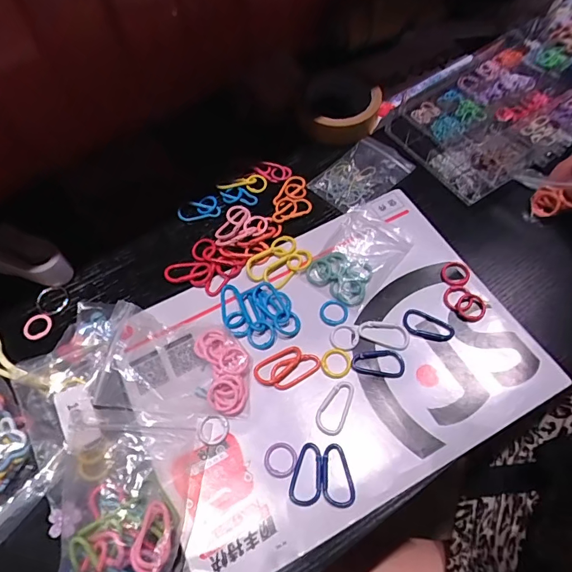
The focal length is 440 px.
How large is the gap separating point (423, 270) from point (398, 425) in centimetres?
15.0

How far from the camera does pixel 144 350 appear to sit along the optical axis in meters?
0.40

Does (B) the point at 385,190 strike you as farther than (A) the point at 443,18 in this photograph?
No

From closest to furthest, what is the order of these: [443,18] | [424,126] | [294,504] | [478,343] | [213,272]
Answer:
1. [294,504]
2. [478,343]
3. [213,272]
4. [424,126]
5. [443,18]

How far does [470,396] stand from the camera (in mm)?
361

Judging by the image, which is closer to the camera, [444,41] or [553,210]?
[553,210]

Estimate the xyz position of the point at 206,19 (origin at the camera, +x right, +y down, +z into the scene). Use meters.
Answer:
(-0.092, -0.309, 0.512)

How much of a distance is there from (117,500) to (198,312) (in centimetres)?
16.5

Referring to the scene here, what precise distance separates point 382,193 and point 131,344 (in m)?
0.29

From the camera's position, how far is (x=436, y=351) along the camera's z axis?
383 mm

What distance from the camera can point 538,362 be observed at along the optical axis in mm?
370

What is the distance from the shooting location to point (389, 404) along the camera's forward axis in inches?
14.29

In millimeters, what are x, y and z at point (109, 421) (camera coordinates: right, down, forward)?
(-136, 105, 341)

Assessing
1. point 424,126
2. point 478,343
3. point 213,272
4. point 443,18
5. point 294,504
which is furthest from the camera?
point 443,18

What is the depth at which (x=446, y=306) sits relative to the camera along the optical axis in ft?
1.32

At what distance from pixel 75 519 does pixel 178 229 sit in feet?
0.90

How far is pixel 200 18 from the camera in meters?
0.50

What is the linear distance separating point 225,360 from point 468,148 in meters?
0.33

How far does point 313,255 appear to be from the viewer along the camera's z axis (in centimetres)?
43.4

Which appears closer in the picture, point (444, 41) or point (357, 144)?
point (357, 144)

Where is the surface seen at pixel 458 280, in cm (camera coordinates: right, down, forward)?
(16.1, -0.5, 41.3)

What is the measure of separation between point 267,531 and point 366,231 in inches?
10.93

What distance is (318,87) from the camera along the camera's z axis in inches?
20.70
